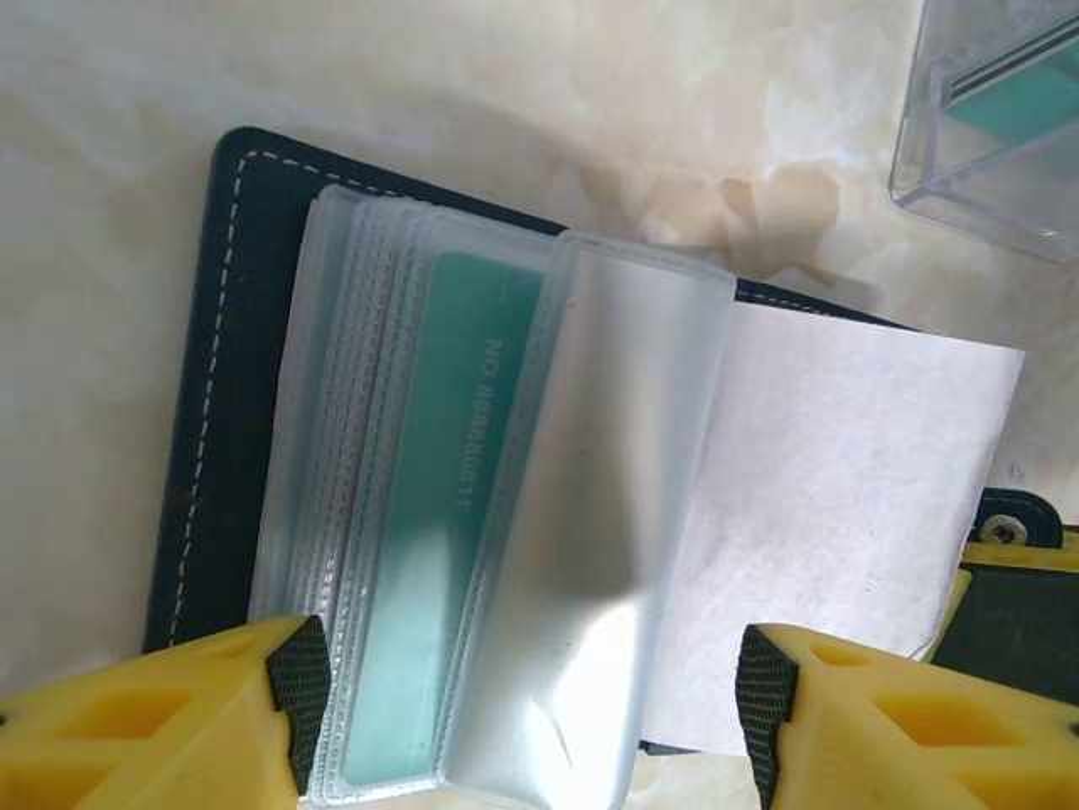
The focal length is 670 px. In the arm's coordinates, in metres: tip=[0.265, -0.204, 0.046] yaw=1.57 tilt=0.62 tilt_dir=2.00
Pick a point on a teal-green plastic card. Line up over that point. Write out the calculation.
Teal-green plastic card: pixel (481, 299)
Going straight down, the gripper lands at: (519, 640)
Error right in the picture: about -0.002 m
Error up in the picture: about 0.049 m
Picture right, in the arm's axes = (cos(yaw), sin(yaw)) = (cos(1.57), sin(1.57)) = (0.001, 1.000)
Picture up, in the arm's axes = (-sin(yaw), cos(yaw)) = (-1.000, 0.001)
Move = error right * picture right + error up * picture up = -0.002 * (0.001, 1.000) + 0.049 * (-1.000, 0.001) = (-0.049, -0.002) m
Goal = tip + move = (0.265, -0.204) + (-0.049, -0.002) = (0.216, -0.206) m
Length of the move = sqrt((-0.049)^2 + (-0.002)^2) = 0.049 m
Lined up already (within 0.02 m)? 0.049 >= 0.02, so no
